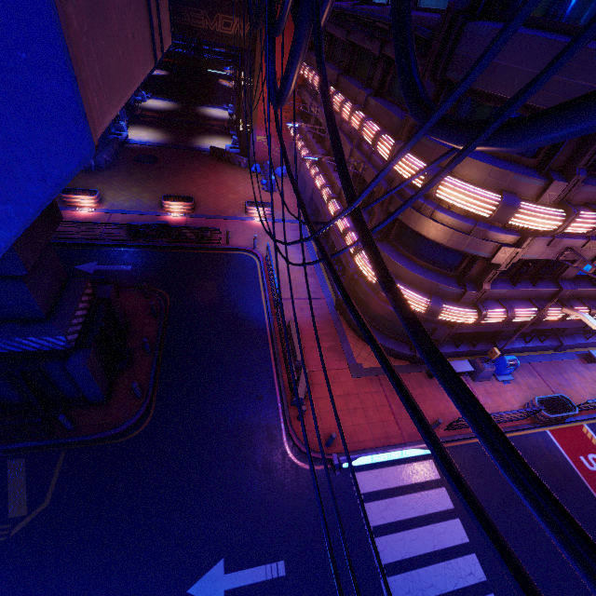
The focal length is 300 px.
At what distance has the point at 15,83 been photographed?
10.3ft

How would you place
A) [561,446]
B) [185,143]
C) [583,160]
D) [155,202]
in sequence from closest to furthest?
[583,160]
[561,446]
[155,202]
[185,143]

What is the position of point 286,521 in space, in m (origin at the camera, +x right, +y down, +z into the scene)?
(-0.41, 7.81, 10.39)

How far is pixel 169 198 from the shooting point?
22.2 meters

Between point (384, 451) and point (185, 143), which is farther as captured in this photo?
point (185, 143)

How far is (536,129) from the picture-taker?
1.02 m

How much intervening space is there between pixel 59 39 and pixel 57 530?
12.7 m

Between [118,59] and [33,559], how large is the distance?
13067 millimetres

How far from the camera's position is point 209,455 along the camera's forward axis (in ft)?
37.5

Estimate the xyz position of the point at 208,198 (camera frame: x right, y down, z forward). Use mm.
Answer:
(-7454, -8227, 24719)

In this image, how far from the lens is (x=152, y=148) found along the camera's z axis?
97.7ft

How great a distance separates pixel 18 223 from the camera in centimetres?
415

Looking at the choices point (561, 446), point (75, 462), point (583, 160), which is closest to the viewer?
point (583, 160)

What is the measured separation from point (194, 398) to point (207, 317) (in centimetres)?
466

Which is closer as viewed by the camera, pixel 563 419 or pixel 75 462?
pixel 75 462

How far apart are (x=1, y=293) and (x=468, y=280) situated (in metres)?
16.3

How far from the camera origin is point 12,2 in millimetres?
2744

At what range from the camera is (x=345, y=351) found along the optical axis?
15.9m

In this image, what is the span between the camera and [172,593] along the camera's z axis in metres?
8.71

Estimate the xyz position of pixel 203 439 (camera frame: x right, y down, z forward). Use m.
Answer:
(-3.75, 5.59, 11.81)

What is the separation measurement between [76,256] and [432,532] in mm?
22212

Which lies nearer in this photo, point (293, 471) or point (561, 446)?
point (293, 471)

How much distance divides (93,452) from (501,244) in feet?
54.7
